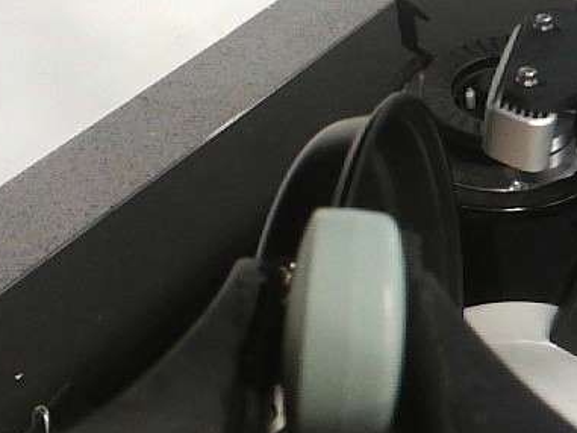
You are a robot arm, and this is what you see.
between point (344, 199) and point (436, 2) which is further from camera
point (436, 2)

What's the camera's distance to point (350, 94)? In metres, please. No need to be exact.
0.59 metres

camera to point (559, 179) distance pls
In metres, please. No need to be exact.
0.47 metres

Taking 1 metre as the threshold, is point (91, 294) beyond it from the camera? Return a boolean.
false

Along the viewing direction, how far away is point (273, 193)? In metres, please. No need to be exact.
0.53 metres

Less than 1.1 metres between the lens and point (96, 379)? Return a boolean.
true

